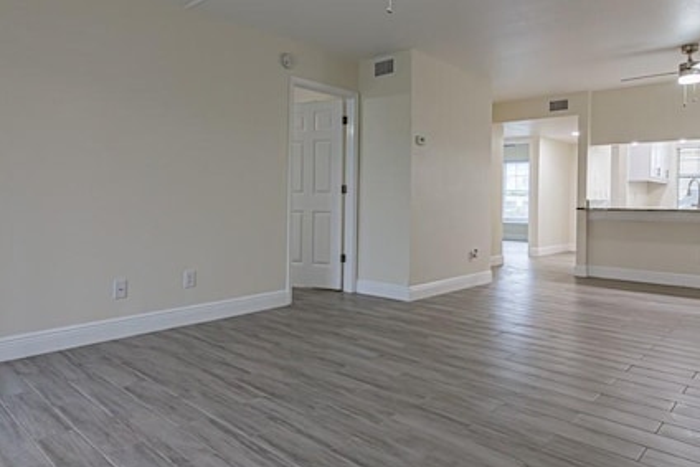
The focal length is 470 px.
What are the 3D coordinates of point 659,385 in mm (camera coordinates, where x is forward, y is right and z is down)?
(2756, 1810, 884)

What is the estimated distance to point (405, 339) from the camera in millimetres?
3649

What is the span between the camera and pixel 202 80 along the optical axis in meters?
3.96

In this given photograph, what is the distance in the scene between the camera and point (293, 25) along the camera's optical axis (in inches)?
166

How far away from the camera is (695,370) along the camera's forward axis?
3.00m

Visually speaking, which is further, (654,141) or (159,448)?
(654,141)

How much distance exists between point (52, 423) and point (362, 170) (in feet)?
12.4

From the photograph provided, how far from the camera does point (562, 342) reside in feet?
11.7

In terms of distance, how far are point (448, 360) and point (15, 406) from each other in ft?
8.06

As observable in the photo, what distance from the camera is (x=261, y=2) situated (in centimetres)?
370

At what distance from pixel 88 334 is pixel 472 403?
2.70m

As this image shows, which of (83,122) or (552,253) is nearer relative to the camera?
(83,122)

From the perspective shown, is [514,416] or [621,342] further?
[621,342]

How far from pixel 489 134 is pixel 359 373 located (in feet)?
14.0

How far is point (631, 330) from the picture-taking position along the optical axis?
391 cm

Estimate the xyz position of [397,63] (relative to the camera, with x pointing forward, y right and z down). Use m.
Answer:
(4.97, 0.51, -1.82)

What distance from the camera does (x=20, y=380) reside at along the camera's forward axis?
109 inches

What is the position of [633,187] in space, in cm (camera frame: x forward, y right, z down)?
(796, 485, -80)

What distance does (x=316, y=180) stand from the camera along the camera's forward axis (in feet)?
18.3

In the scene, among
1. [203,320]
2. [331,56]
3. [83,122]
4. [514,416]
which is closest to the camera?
[514,416]

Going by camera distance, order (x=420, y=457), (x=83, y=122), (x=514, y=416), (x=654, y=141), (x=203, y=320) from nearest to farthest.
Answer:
(x=420, y=457)
(x=514, y=416)
(x=83, y=122)
(x=203, y=320)
(x=654, y=141)

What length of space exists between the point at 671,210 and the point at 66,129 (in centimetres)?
676

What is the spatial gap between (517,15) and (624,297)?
338 cm
